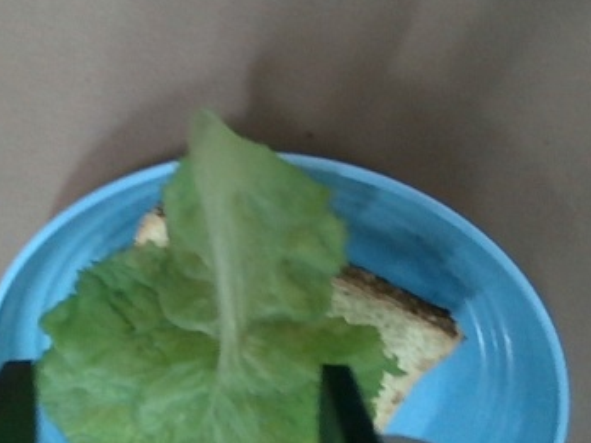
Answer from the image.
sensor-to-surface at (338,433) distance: 132 mm
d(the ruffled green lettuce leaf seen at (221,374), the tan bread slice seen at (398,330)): 81 mm
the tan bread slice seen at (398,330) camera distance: 229 mm
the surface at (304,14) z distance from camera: 196 mm
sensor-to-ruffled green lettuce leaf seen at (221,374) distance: 167 mm
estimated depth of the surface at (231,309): 164 mm
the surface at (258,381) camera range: 167 mm
